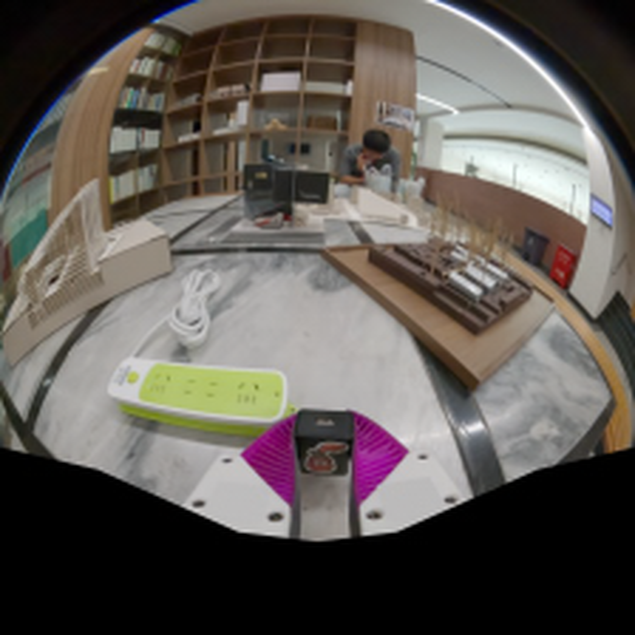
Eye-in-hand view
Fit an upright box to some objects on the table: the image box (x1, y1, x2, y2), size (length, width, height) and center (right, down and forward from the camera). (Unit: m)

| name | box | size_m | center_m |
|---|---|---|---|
| green white power strip | [108, 357, 295, 437] | [0.200, 0.059, 0.031] | [-0.126, 0.080, 0.210] |

